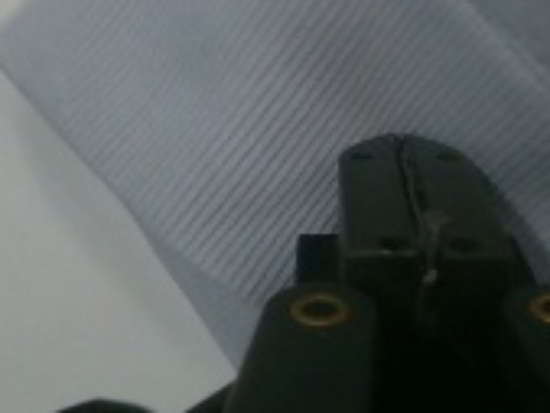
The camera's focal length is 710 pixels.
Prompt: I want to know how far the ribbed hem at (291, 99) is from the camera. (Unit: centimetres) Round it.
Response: About 10 centimetres from the camera.

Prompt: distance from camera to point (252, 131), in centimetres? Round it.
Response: I'd estimate 10 centimetres.

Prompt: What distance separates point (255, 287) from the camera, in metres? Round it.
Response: The depth is 0.10 metres.

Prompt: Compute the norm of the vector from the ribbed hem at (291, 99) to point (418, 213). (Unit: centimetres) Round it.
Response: My estimate is 3 centimetres.

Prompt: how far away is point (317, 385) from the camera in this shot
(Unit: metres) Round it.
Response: Estimated at 0.06 metres.

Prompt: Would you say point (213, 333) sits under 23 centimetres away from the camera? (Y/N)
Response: Y

